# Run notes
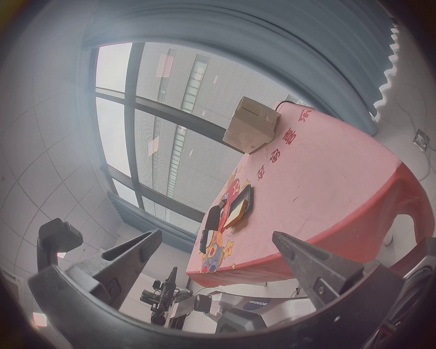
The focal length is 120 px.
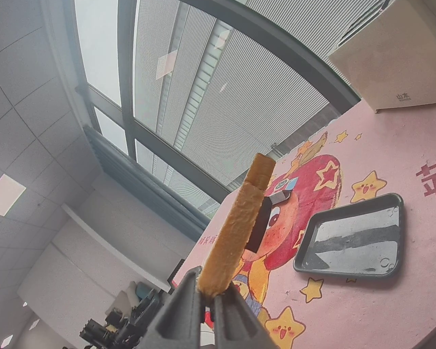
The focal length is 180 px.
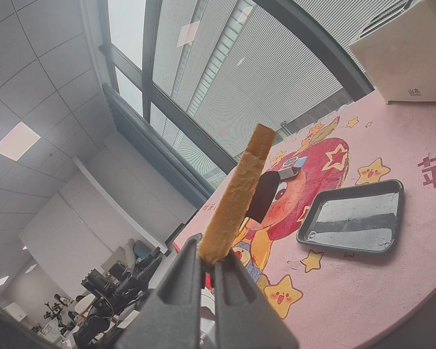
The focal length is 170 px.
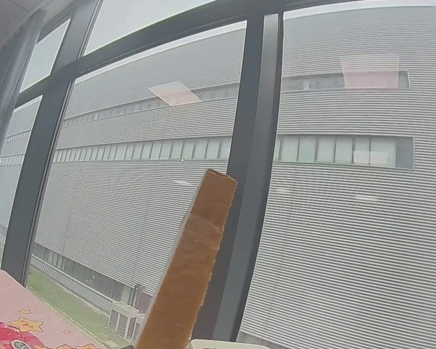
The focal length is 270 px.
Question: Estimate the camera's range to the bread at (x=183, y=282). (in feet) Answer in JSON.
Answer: {"value_ft": 0.2}

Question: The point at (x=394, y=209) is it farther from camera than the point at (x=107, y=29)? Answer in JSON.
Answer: {"value": false}

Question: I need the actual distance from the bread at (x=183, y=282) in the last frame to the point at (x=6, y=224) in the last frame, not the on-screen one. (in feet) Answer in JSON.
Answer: {"value_ft": 7.0}

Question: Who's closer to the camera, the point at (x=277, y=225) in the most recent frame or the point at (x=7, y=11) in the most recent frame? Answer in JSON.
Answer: {"value": "point at (x=277, y=225) in the most recent frame"}

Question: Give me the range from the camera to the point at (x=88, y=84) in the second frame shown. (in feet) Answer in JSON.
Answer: {"value_ft": 5.7}

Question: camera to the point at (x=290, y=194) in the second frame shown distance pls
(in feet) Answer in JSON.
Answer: {"value_ft": 1.4}

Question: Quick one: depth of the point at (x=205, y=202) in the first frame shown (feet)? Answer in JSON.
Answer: {"value_ft": 5.6}

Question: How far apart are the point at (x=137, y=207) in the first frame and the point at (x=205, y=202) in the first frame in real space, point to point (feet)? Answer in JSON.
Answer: {"value_ft": 5.5}

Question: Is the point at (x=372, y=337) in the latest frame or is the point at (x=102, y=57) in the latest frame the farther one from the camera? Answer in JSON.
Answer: {"value": "point at (x=102, y=57) in the latest frame"}

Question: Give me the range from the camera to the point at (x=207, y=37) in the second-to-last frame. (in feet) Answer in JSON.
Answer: {"value_ft": 2.9}

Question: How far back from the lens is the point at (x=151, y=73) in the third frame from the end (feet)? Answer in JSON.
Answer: {"value_ft": 3.8}

